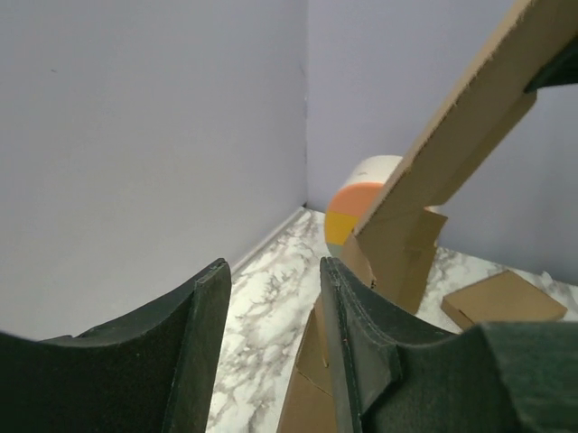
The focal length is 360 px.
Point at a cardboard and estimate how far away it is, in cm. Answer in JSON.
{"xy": [500, 298], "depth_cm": 72.1}
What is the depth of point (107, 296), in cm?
59.3
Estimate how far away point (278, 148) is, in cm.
92.3
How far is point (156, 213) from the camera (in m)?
0.64
